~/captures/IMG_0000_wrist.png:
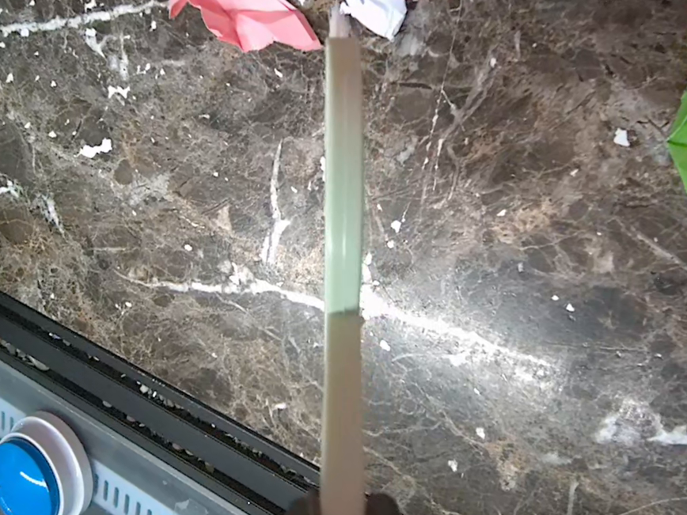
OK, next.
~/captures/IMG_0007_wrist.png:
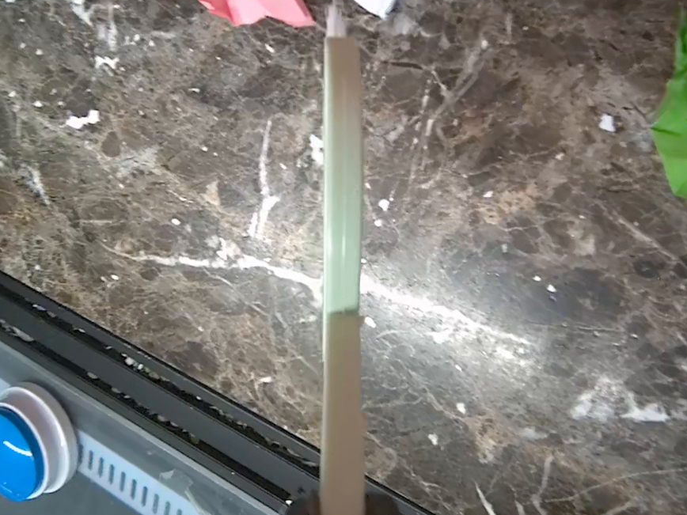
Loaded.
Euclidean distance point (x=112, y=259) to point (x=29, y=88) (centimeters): 13.0
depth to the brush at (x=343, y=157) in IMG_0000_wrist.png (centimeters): 9.6
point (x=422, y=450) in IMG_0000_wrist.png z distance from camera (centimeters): 31.5
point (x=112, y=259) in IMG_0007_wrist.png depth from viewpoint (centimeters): 38.1
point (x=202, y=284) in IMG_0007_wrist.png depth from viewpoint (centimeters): 35.5
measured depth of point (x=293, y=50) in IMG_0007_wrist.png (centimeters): 29.3
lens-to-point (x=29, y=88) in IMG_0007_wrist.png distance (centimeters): 37.3
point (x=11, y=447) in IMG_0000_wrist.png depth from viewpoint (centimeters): 41.5
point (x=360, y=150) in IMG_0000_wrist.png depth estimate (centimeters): 9.7
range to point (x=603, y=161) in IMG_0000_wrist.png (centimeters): 24.6
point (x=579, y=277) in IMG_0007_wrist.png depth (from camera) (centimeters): 26.5
